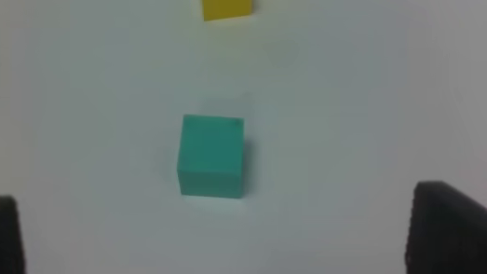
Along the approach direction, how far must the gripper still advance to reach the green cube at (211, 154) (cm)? 21.2 cm
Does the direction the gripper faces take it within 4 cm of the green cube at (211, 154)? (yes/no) no
